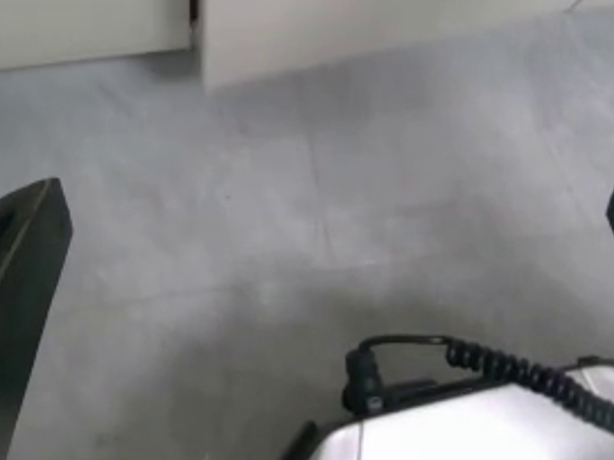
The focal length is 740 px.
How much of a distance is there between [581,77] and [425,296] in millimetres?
324

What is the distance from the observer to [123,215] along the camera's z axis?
2.426ft

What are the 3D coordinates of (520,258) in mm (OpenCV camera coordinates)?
(228, 32, 797)

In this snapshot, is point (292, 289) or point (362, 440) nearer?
point (362, 440)

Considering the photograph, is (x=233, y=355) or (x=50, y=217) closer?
(x=50, y=217)

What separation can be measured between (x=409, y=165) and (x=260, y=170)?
0.16 metres

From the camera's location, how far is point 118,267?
73.0 cm

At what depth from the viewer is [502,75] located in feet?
2.74

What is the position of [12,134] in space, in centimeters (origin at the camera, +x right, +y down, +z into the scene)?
(-30.3, -9.7, 73.2)

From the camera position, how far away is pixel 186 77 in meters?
0.78

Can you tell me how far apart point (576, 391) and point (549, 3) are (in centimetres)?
38.6

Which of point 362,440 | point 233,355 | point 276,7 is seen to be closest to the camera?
point 362,440

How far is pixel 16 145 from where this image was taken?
732 millimetres

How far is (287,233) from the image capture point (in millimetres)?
766

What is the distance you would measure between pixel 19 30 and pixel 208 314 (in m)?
0.32

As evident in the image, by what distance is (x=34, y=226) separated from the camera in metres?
0.12

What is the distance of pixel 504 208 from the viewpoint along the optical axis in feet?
2.64

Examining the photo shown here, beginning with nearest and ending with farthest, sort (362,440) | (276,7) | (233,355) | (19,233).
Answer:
(19,233) < (362,440) < (276,7) < (233,355)

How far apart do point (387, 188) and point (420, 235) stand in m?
0.06

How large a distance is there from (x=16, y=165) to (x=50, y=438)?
10.76 inches

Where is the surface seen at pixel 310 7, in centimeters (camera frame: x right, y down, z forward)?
(0.0, -19.4, 63.9)

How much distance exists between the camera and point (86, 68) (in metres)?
0.76

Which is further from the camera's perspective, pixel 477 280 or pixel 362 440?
pixel 477 280
